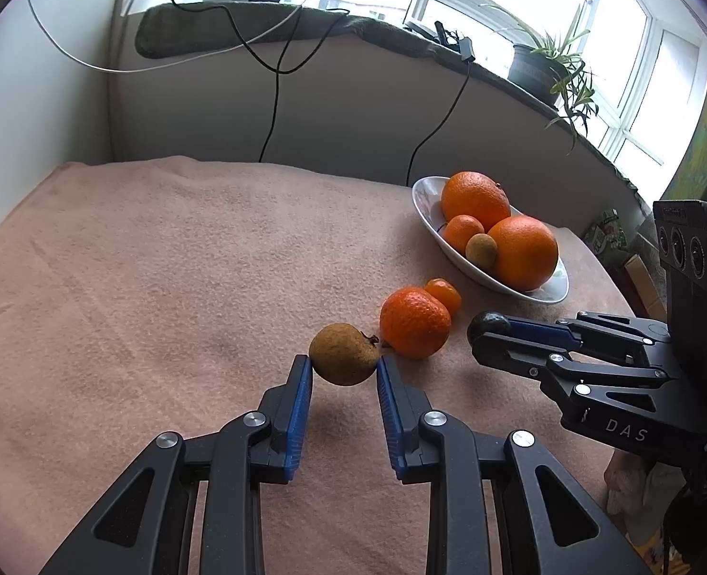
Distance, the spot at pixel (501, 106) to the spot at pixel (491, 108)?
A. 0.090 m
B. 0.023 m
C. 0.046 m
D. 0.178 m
B
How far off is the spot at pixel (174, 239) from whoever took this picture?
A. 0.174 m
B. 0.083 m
A
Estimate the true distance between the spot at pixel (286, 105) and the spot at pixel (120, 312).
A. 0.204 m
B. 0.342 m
B
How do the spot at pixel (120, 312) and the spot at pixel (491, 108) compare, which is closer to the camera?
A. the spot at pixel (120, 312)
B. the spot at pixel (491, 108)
A
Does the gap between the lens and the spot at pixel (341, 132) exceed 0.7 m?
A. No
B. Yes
A
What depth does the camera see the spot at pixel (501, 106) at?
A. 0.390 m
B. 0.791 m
A
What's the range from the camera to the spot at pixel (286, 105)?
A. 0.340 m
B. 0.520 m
A
